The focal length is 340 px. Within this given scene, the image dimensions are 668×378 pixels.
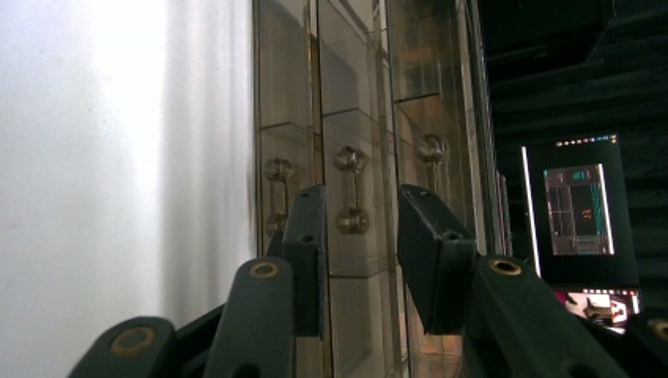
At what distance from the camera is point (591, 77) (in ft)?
5.429

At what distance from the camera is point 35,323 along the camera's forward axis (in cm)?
8.8

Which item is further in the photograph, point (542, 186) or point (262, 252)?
point (542, 186)

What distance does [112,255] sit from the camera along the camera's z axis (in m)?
0.106

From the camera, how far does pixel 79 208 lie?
99mm

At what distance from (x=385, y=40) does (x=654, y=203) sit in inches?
79.48

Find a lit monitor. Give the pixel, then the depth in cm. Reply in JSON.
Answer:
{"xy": [577, 210], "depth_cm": 138.8}

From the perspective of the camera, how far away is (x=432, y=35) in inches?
5.23

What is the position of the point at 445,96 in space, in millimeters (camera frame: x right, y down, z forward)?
(42, -35, 129)

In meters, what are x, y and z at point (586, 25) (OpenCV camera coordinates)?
(0.948, -0.612, 1.264)

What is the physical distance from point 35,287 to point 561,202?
5.505 ft

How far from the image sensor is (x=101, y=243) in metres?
0.103

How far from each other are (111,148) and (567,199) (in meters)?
1.665

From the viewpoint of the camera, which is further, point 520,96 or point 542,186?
point 520,96

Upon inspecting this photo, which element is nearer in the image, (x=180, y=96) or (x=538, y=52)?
(x=180, y=96)

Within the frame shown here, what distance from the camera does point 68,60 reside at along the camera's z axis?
3.88 inches

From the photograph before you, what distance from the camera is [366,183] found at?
0.135m

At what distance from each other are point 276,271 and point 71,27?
0.319 feet
